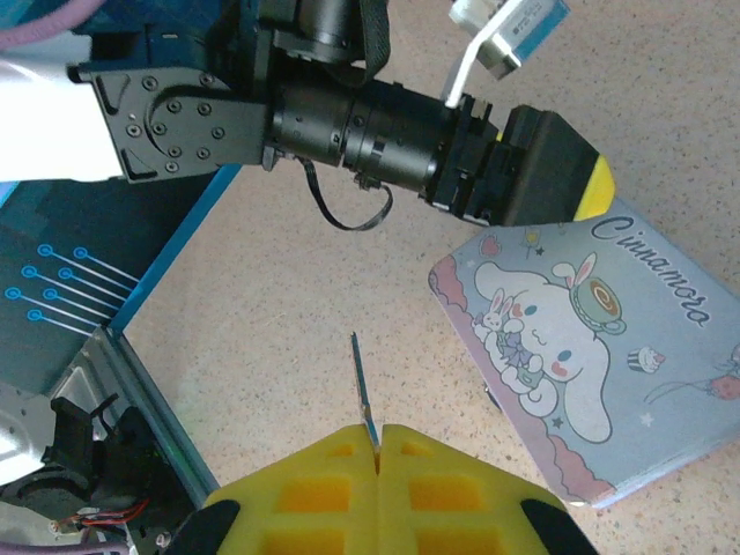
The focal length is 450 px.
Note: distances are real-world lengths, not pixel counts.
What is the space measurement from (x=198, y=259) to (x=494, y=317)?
0.488m

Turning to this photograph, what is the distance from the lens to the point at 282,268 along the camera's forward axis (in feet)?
1.759

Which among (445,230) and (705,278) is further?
(445,230)

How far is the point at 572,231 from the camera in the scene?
282 mm

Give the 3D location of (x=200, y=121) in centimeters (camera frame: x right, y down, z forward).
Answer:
(-8.1, -7.5, 21.2)

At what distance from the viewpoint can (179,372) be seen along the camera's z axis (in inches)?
21.75

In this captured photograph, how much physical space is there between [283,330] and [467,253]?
24.8 centimetres

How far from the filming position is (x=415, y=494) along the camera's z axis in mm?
71

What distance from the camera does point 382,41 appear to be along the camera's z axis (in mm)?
227

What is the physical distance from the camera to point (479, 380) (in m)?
0.350

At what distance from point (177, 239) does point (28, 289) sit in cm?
21.1

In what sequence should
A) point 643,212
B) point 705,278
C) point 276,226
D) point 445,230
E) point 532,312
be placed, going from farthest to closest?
point 276,226 → point 445,230 → point 643,212 → point 532,312 → point 705,278

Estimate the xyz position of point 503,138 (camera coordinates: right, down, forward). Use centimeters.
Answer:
(6.8, -7.4, 23.3)

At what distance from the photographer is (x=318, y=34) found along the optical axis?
0.216 m

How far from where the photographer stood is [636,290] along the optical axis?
247 millimetres

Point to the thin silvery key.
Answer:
(361,376)

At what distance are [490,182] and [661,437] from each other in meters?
0.148

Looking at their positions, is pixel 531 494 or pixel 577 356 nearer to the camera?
pixel 531 494

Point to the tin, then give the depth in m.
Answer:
[601,348], 0.244 m
